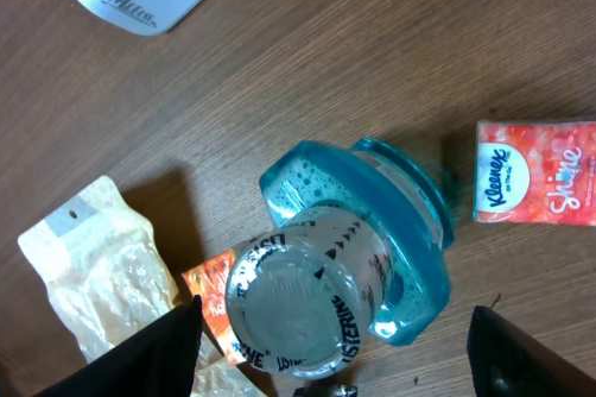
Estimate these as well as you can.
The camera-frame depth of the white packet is 0.305m.
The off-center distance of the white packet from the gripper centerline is 0.197m to the left.
